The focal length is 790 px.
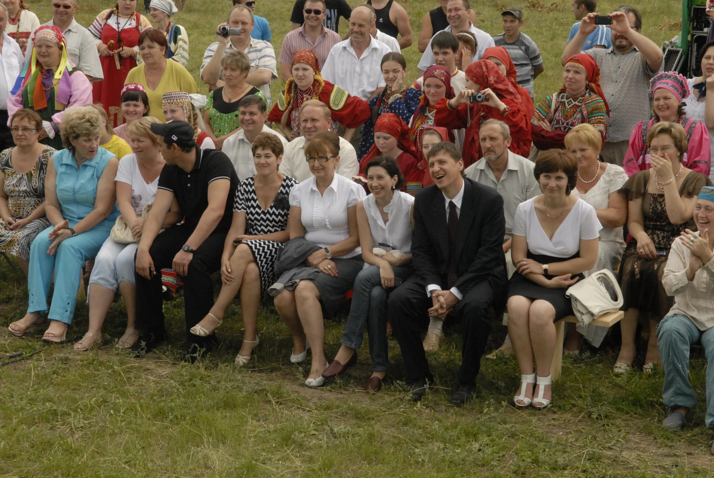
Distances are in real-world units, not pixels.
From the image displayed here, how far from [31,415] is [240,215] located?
1940 mm

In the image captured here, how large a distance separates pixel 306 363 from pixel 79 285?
2.00 meters

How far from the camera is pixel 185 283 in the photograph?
18.0 feet

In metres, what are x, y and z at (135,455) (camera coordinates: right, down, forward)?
(-1.14, 1.11, 4.05)

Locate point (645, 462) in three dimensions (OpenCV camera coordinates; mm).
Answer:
(1465, 1133, 3998)

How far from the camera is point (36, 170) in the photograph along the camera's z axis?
6.43 meters

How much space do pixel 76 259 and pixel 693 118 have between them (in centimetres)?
476

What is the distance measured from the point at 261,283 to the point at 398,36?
9578 mm

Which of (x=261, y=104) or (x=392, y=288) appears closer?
(x=392, y=288)

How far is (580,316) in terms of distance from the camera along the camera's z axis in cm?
468

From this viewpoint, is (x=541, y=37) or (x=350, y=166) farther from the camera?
(x=541, y=37)

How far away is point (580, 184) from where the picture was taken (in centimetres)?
551

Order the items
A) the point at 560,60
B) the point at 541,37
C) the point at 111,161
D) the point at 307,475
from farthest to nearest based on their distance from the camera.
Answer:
the point at 541,37 → the point at 560,60 → the point at 111,161 → the point at 307,475

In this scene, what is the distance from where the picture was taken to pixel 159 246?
224 inches

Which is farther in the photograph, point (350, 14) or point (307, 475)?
point (350, 14)

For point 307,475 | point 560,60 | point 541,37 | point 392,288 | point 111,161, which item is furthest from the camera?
point 541,37

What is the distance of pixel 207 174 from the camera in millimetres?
5746

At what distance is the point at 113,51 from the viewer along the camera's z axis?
27.7ft

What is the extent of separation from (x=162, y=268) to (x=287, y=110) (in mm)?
2054

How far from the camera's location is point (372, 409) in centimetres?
460

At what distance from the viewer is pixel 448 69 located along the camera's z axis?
6.59 meters

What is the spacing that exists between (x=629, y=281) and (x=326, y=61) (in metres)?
3.82

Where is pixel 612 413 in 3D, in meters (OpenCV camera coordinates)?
(1.48, 1.00, 4.55)
